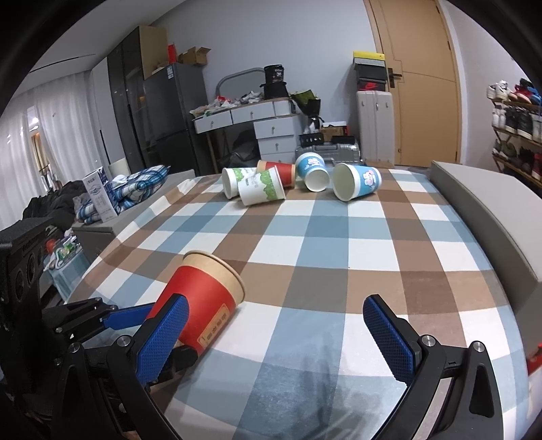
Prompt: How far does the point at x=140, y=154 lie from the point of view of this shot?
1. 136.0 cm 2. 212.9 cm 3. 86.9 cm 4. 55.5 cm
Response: 2

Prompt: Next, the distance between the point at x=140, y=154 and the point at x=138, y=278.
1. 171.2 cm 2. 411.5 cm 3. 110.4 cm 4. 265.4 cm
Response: 4

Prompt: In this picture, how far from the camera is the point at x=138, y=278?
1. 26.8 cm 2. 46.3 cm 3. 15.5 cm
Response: 1

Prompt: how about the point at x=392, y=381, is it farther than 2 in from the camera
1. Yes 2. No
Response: 1

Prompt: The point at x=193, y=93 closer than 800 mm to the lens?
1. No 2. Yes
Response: 1

